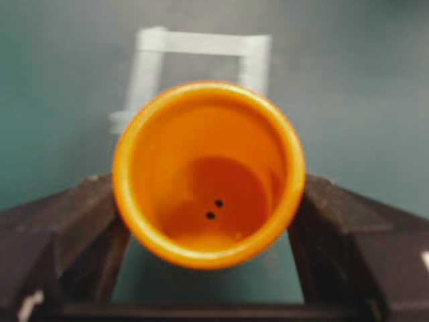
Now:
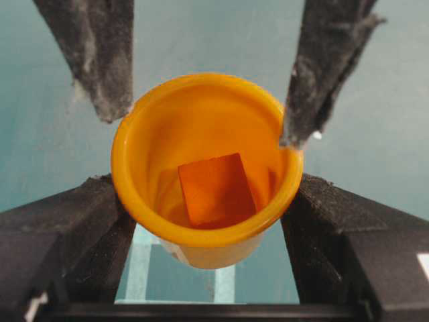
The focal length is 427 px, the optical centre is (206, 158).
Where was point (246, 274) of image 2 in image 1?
[272, 82]
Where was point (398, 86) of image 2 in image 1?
out of view
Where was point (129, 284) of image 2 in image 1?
[127, 90]
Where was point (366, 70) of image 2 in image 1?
out of view
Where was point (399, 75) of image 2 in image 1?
out of view
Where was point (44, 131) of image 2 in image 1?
out of view
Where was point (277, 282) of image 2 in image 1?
[311, 91]
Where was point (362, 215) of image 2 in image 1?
on the gripper
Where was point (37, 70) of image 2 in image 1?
out of view
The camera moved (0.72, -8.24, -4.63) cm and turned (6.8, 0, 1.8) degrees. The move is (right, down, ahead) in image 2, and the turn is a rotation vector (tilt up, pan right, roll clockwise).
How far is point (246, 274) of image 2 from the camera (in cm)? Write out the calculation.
Same point in image 1: (272, 82)
Lens distortion: small
Without the rotation = (272, 82) rotated by (-6.8, 0, -1.8) degrees = (269, 131)
Shift in y = 131 - 274 = -143 px
Pixels from centre = 131 - 158 = -27 px
Depth = (focal length * move down - pixels from centre * move ahead) / shift = (427 * (-8.24) - (-27) * (-4.63)) / (-143) = (-3518.48 - 125.01) / (-143) = -3643.49 / (-143) = 25.5 cm
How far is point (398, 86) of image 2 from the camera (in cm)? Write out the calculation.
Same point in image 1: out of view, so can't triangulate
Depth by eye ~ 31.6 cm
